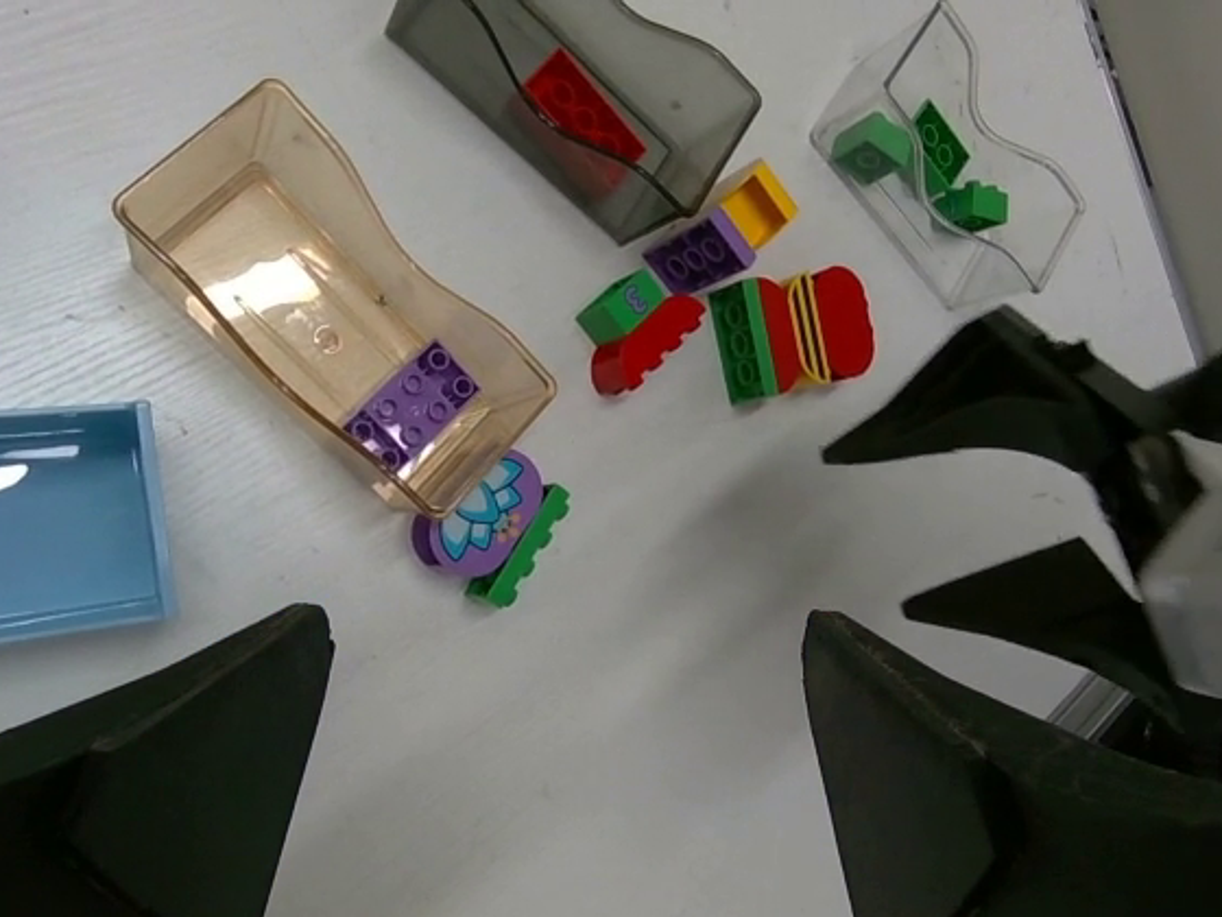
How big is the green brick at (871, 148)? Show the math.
Real span ≈ 3.5 cm
Edge pixels: (855, 123), (887, 173)
Apparent span = √((887 - 855)² + (173 - 123)²) = 59 px
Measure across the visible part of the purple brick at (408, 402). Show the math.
Real span ≈ 3.1 cm
Edge pixels: (388, 382), (439, 433)
Apparent span = √((439 - 388)² + (433 - 382)²) = 72 px
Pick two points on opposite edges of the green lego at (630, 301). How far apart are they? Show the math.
Real span ≈ 4.2 cm
Edge pixels: (590, 335), (656, 280)
Apparent span = √((656 - 590)² + (335 - 280)²) = 86 px
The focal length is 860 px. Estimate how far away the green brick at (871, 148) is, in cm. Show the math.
Depth = focal length × real span / apparent span = 860 × 3.5 / 59 = 51.0 cm
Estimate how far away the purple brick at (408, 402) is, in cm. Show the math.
Depth = focal length × real span / apparent span = 860 × 3.1 / 72 = 37.0 cm
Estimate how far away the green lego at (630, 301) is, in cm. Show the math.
Depth = focal length × real span / apparent span = 860 × 4.2 / 86 = 42.0 cm
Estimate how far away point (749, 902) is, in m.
0.494
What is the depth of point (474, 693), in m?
0.418
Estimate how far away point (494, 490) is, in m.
0.390
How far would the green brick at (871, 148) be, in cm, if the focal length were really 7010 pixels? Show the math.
Depth = focal length × real span / apparent span = 7010 × 3.5 / 59 = 415.8 cm
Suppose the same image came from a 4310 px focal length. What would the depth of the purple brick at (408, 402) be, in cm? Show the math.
Depth = focal length × real span / apparent span = 4310 × 3.1 / 72 = 185.6 cm
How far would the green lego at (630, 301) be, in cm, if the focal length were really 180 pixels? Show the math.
Depth = focal length × real span / apparent span = 180 × 4.2 / 86 = 8.8 cm
